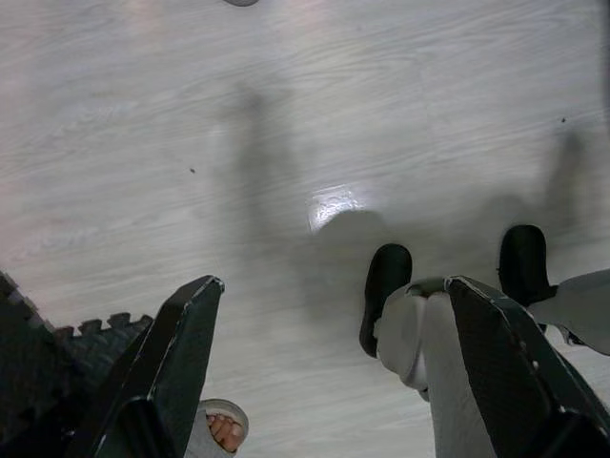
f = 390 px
Prompt: If I'm looking through this camera, how far away is the pale wood floor at 286,114?
Response: 26 inches.

Prompt: Find the depth of the spot at pixel 63,161.
Response: 26 inches.

Prompt: From the camera, how far is the spot at pixel 81,72?
Response: 25 inches.

Prompt: At what distance from the camera does the spot at pixel 279,331 appear?
Response: 27 inches.

Prompt: Give me the direct distance from the pale wood floor at 286,114 to the spot at pixel 338,90.
Response: 4 inches.

Prompt: Depth to the spot at pixel 37,198, please.
Response: 27 inches.

Prompt: Tell me the distance from the viewpoint to the spot at pixel 74,353.
Response: 27 inches.

Prompt: Estimate the distance from the camera to the spot at pixel 338,90.
Response: 25 inches.

